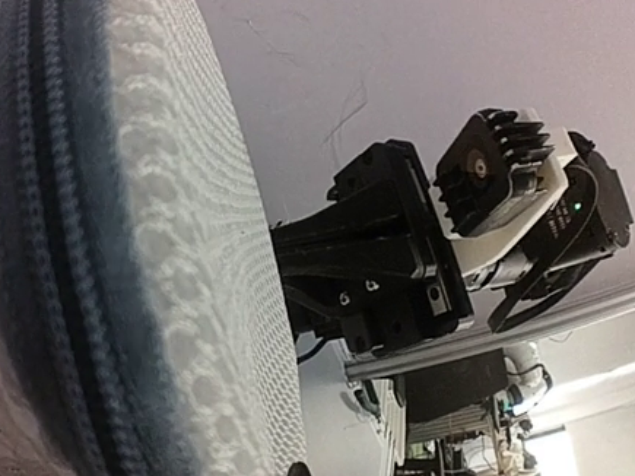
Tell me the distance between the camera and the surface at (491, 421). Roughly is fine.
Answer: 2.8 m
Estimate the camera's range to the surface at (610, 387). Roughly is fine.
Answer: 4.5 m
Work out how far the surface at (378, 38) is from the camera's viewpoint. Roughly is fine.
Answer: 0.7 m
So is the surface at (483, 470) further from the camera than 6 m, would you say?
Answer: No
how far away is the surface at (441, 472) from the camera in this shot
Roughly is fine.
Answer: 3.0 m
